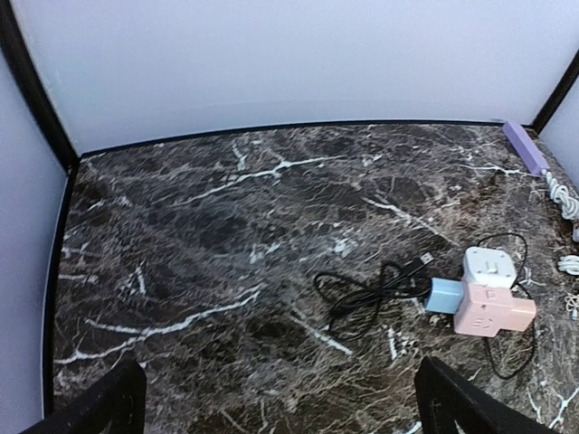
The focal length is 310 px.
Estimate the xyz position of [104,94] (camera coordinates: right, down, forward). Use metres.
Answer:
(-0.289, -0.201, 0.422)

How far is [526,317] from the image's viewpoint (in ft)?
0.926

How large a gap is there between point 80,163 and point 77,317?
0.948 feet

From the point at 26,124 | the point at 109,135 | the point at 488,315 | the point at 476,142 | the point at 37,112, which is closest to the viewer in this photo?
the point at 488,315

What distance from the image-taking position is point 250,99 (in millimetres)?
502

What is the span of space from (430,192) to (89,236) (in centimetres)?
53.2

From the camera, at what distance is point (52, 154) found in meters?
0.429

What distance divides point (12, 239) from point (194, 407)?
316 millimetres

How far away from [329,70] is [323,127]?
0.106 metres

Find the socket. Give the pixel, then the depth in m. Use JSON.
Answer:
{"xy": [478, 306], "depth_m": 0.289}

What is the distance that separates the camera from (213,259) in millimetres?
383

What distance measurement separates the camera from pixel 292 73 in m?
0.475

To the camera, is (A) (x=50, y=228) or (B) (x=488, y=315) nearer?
(B) (x=488, y=315)

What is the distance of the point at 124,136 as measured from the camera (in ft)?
1.651

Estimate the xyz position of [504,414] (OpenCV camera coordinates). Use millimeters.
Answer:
(54, 48, 51)

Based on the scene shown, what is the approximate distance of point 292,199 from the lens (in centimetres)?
44.4

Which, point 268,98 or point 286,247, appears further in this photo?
point 268,98

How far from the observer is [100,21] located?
12.72 inches
